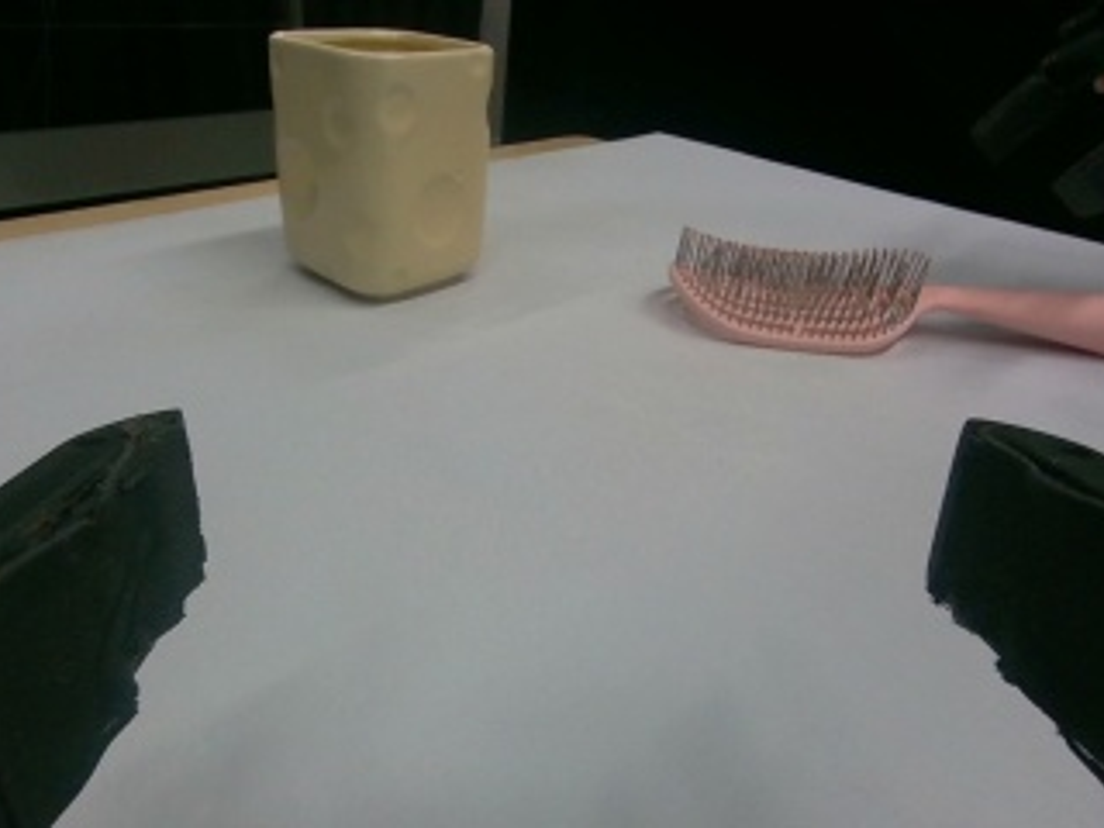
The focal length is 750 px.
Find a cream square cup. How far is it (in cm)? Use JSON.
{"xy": [377, 91], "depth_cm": 30.5}
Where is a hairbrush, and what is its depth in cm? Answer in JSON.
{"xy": [802, 301], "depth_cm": 35.9}
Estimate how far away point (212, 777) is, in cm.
15.6
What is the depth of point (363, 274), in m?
0.35
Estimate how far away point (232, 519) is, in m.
0.23
